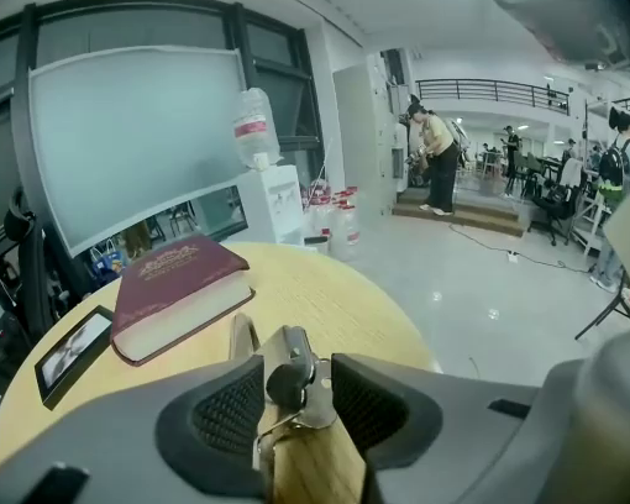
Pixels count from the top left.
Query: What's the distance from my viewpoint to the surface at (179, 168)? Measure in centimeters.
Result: 107.2 centimeters
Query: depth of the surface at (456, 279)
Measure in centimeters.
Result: 126.6 centimeters
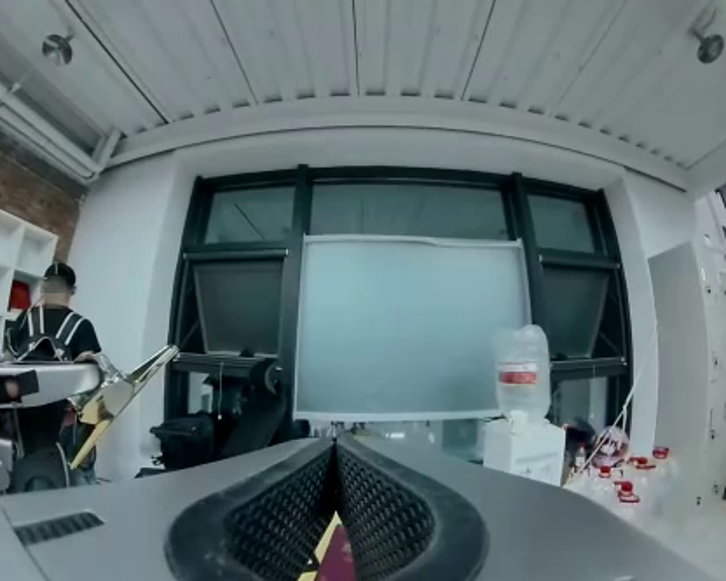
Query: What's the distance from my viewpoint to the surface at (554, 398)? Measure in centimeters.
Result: 190.1 centimeters
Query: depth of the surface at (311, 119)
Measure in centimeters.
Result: 156.8 centimeters
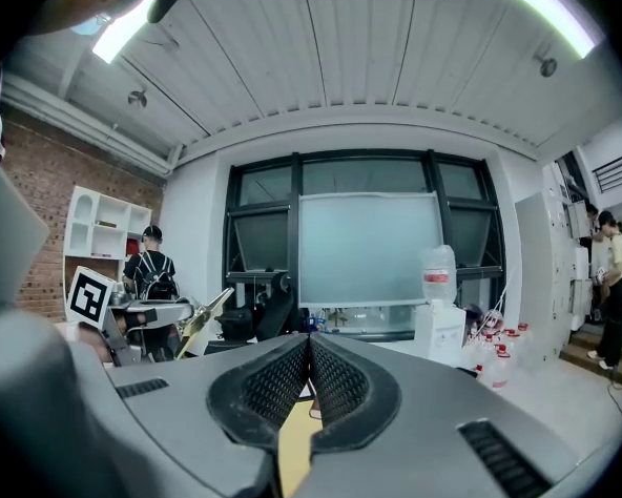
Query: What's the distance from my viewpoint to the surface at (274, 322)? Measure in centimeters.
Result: 114.0 centimeters
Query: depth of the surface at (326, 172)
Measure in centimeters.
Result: 183.8 centimeters
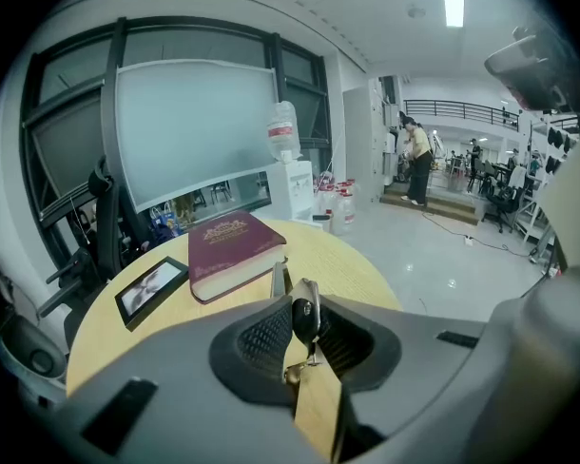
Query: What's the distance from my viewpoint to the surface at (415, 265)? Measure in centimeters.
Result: 101.3 centimeters
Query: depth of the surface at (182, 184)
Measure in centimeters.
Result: 105.6 centimeters
